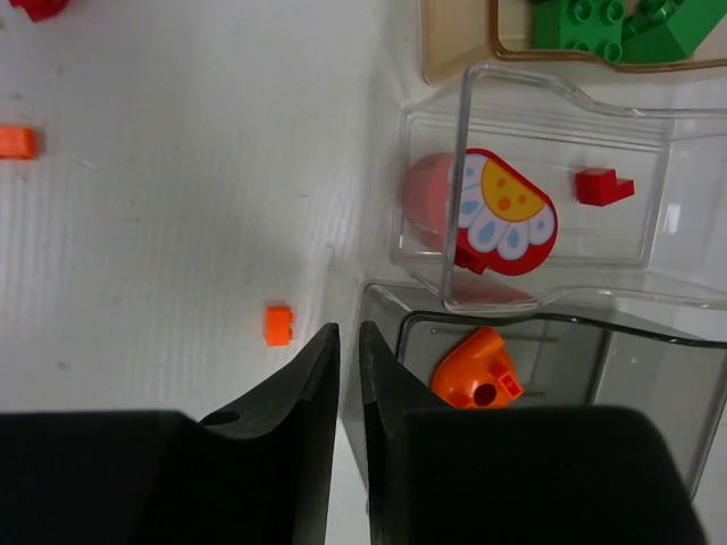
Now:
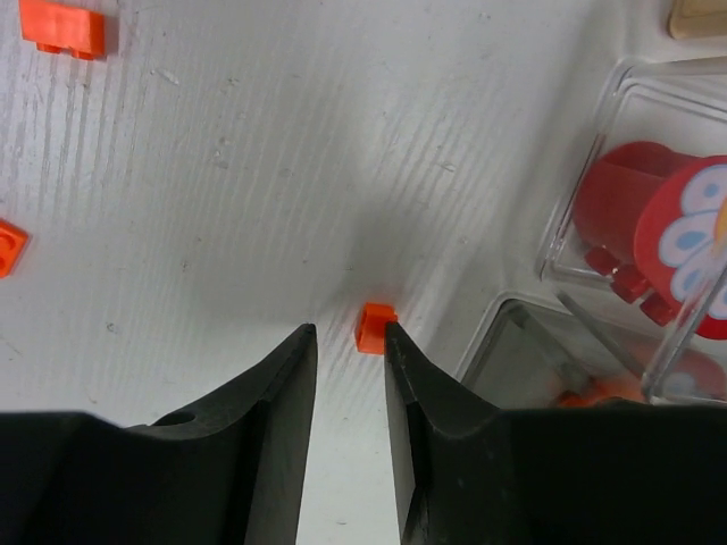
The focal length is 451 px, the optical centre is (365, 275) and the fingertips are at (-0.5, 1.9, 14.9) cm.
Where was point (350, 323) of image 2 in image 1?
[255, 324]
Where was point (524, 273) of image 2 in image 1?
[380, 262]
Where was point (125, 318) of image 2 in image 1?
[73, 356]
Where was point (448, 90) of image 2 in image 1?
[289, 142]
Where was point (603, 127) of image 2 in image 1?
[405, 149]
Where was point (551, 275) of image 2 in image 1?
[402, 260]
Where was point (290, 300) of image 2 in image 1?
[205, 314]
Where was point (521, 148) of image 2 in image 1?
[353, 172]
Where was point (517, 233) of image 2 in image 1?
[369, 234]
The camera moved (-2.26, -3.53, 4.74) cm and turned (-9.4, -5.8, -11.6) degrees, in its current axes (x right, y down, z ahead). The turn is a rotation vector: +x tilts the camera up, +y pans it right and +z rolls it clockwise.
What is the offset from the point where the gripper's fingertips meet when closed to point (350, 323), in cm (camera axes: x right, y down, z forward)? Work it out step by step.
Match in image 1: (255, 324)
Lens distortion: small
Without the rotation = (255, 324) rotated by (9.4, 5.8, 11.6) degrees = (302, 232)
Parallax in y = 232 - 323 = -91 px
Pixels from centre = 232 - 275 = -43 px
Depth = (focal length * move down - pixels from centre * move ahead) / parallax = (451 * (-3.53) - (-43) * 4.74) / (-91) = (-1592.03 - (-203.82)) / (-91) = -1388.21 / (-91) = 15.3 cm
Right of the camera = (x - centre x) * depth / focal length = (350 - 365) * 15.3 / 451 = -0.5 cm
Down from the camera = (y - centre y) * depth / focal length = (323 - 275) * 15.3 / 451 = 1.6 cm
From the fingertips = (right, down, depth) - fingertips = (-0.5, 1.6, 15.3) - (-0.5, 1.9, 14.9) = (0.0, -0.3, 0.4) cm
Between the fingers? yes
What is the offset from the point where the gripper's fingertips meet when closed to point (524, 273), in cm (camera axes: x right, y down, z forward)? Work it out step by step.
Match in image 1: (380, 262)
Lens distortion: small
Without the rotation = (380, 262) rotated by (9.4, 5.8, 11.6) degrees = (436, 195)
Parallax in x = 436 - 524 = -88 px
Pixels from centre = 436 - 365 = 71 px
Depth = (focal length * move right - pixels from centre * move ahead) / parallax = (451 * (-2.26) - 71 * 4.74) / (-88) = (-1019.26 - 336.54) / (-88) = -1355.8 / (-88) = 15.4 cm
Right of the camera = (x - centre x) * depth / focal length = (524 - 365) * 15.4 / 451 = 5.4 cm
Down from the camera = (y - centre y) * depth / focal length = (273 - 275) * 15.4 / 451 = -0.1 cm
From the fingertips = (right, down, depth) - fingertips = (5.4, -0.1, 15.4) - (-0.5, 1.9, 14.9) = (5.9, -2.0, 0.5) cm
Between the fingers? no
